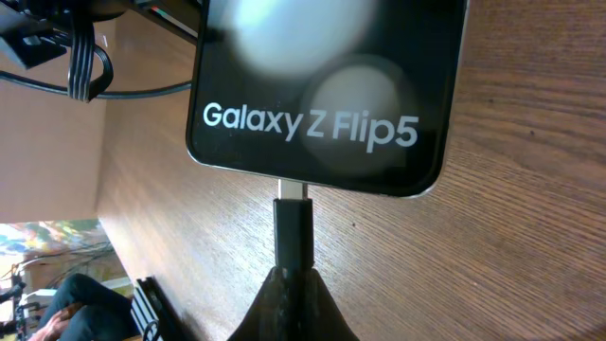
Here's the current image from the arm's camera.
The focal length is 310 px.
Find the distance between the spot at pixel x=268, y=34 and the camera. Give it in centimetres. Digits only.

8.2

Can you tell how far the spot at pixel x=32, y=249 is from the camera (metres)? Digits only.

2.104

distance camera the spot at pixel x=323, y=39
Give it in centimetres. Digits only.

7.7

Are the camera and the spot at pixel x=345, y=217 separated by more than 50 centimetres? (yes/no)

No.

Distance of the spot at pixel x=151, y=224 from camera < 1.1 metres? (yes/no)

Yes.

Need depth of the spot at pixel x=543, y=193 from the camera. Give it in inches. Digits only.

5.5

